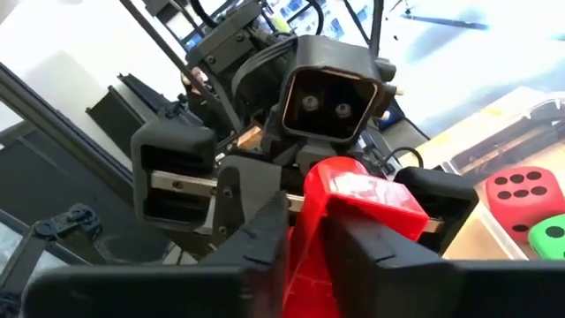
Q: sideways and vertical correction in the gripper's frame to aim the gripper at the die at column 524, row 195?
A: 321 millimetres right, 129 millimetres down
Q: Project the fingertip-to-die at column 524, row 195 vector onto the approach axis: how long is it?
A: ~247 millimetres
